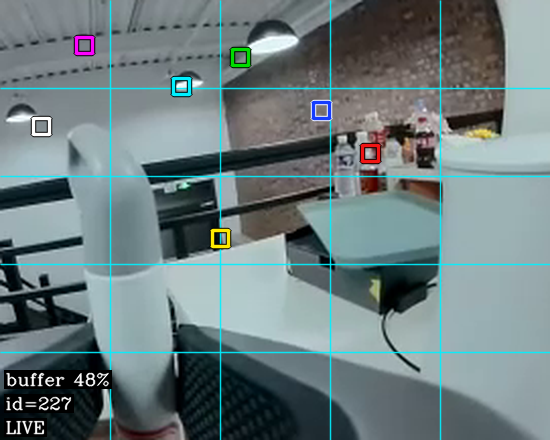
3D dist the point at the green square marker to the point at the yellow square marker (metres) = 3.8
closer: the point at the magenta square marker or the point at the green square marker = point at the magenta square marker
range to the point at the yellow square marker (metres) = 6.6
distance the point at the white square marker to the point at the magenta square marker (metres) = 2.0
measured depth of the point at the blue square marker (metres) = 4.4
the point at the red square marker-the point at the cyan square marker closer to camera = point at the red square marker
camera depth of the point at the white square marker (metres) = 4.4
